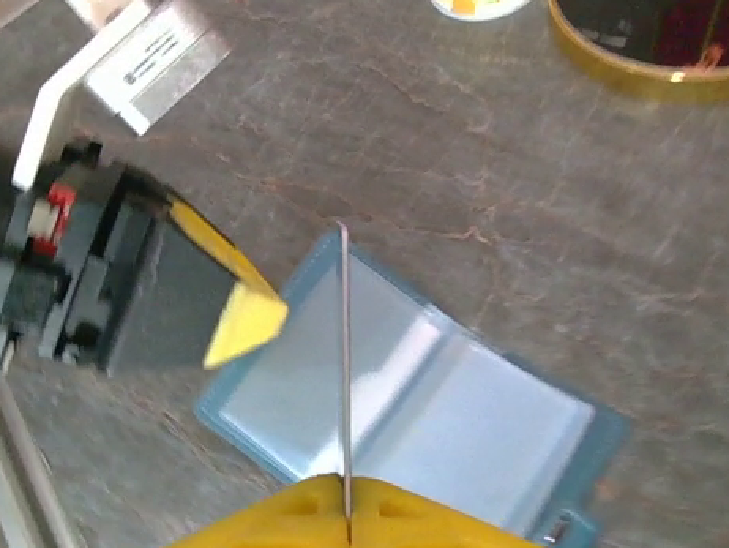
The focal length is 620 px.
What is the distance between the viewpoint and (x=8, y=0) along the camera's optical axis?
586 mm

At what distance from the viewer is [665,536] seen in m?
0.233

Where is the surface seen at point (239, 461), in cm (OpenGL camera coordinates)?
(-5.9, -8.8, -28.6)

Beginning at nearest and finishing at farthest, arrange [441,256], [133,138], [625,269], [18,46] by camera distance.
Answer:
[625,269], [441,256], [133,138], [18,46]

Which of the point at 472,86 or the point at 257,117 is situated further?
the point at 257,117

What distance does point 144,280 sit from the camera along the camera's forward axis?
20.6 centimetres

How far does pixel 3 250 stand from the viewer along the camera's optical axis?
0.173 meters

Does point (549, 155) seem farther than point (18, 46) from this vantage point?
No

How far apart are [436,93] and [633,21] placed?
0.361 feet

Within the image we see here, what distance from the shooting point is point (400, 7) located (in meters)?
0.405

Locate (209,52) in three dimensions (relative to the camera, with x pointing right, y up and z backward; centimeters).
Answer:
(-4.7, 6.7, -18.7)

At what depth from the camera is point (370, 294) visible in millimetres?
298

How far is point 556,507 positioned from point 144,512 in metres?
0.185

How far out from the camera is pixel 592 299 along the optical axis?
28.3 cm

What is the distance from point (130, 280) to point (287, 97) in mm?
220

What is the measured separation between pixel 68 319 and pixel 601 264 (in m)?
0.228

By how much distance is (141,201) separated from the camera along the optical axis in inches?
8.44

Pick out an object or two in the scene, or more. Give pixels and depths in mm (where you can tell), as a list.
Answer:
- card holder [475, 417]: 261 mm
- credit card [346, 345]
